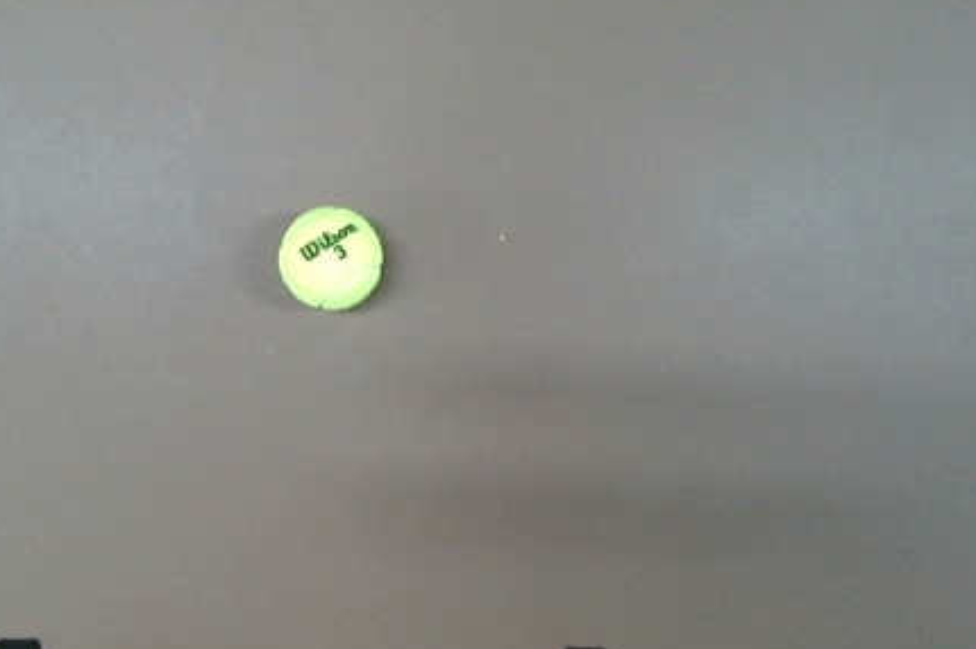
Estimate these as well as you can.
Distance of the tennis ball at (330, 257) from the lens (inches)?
About 22.4 in.
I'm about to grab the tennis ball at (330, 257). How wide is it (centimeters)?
6.7 cm
